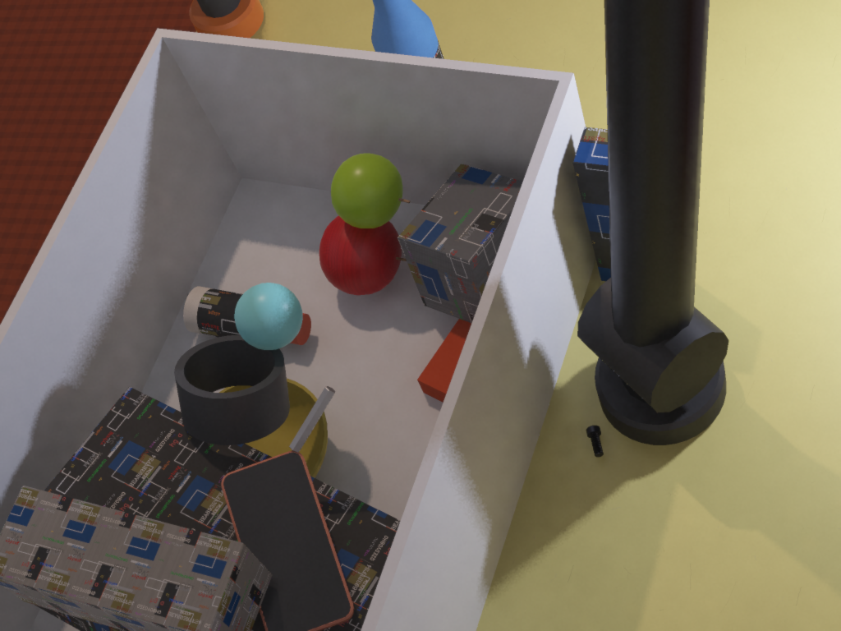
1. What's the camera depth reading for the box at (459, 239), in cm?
roughly 124 centimeters
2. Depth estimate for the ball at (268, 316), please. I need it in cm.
roughly 118 centimeters
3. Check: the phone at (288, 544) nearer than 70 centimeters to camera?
no
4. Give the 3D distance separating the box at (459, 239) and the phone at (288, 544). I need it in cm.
roughly 30 centimeters
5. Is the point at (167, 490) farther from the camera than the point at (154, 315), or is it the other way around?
the point at (154, 315)
